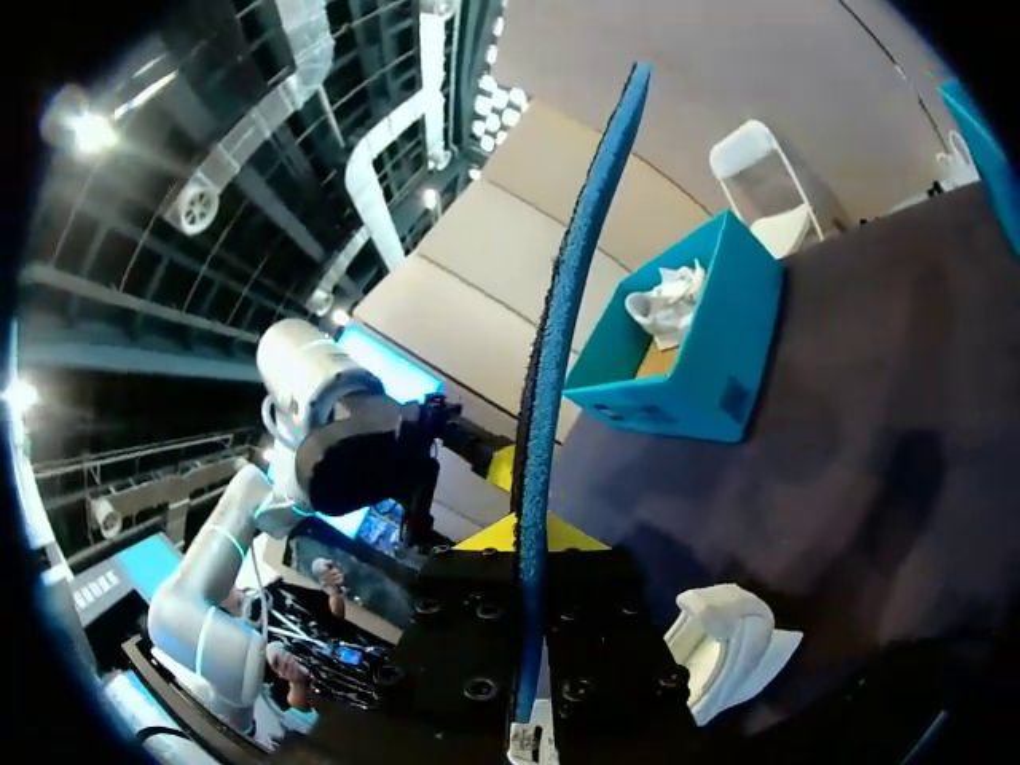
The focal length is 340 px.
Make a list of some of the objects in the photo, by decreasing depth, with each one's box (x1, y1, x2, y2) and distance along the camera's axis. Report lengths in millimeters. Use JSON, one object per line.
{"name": "white folding chair", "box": [709, 120, 824, 258], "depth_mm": 817}
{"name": "white shoe", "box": [625, 261, 706, 351], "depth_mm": 536}
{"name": "teal storage box", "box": [564, 212, 784, 441], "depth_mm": 338}

